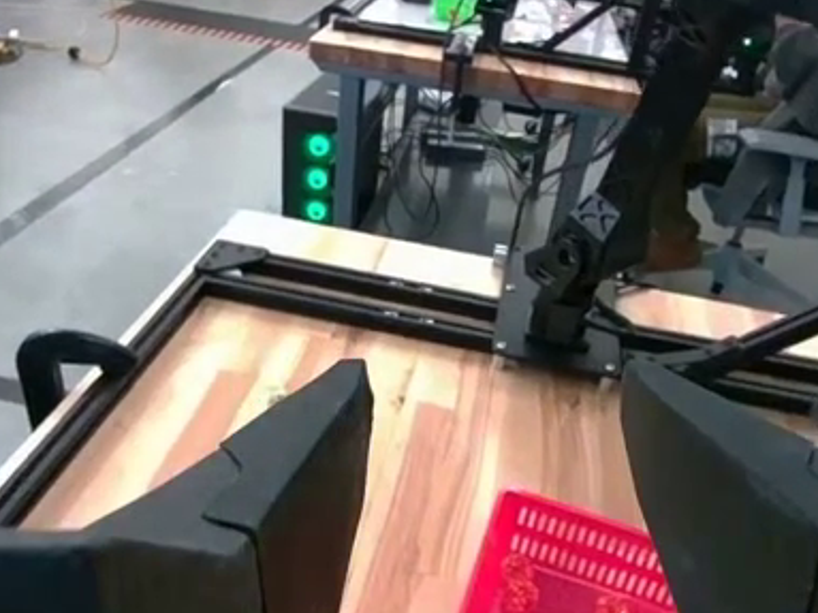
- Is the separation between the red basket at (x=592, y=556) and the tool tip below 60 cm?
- yes
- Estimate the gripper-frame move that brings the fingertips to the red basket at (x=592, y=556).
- right by 9.4 cm; down by 29.2 cm; forward by 29.0 cm
